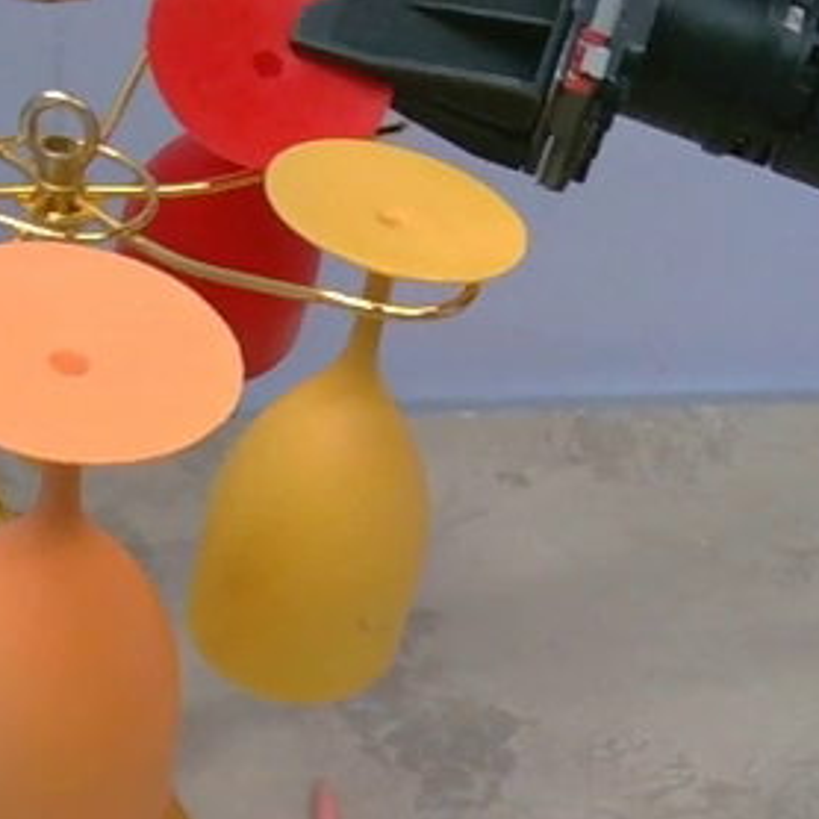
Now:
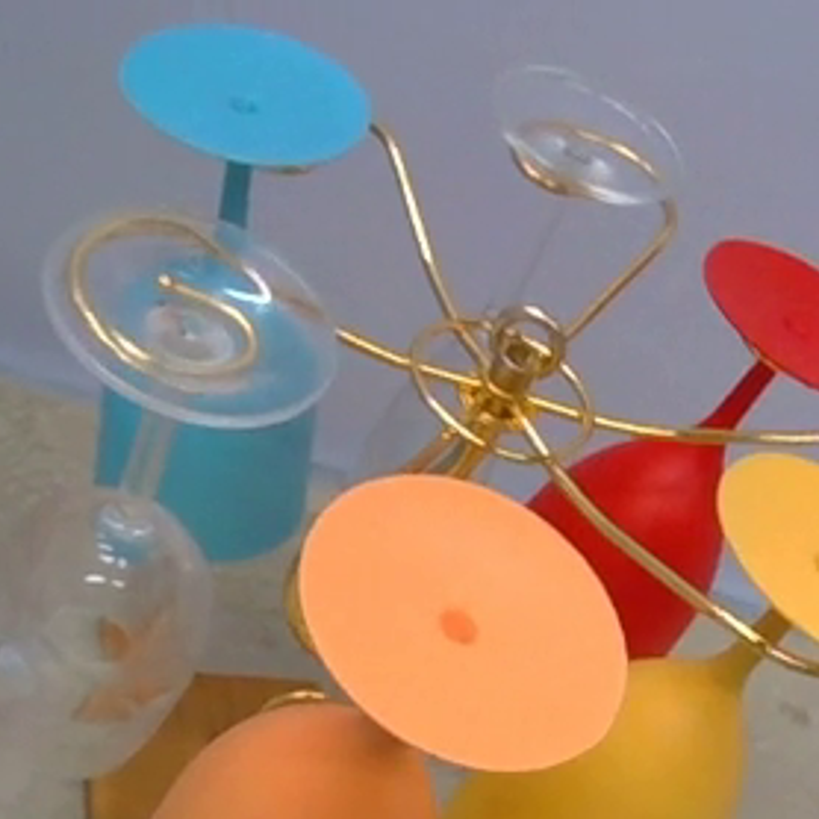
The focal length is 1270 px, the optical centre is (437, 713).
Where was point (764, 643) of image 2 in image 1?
[377, 306]
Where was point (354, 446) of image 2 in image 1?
hidden
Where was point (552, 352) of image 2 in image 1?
[91, 139]
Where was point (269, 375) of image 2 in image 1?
out of view
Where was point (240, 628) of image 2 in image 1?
out of view
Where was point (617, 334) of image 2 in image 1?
hidden
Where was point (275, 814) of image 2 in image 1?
out of view
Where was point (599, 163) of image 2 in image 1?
out of view
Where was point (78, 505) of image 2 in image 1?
out of view
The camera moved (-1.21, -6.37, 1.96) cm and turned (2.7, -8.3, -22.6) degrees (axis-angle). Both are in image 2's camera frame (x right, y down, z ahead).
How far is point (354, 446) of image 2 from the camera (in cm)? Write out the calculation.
Same point in image 1: hidden, so can't triangulate
Depth ≈ 78.9 cm
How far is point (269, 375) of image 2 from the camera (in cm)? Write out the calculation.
Same point in image 1: out of view, so can't triangulate
Depth ≈ 29.2 cm
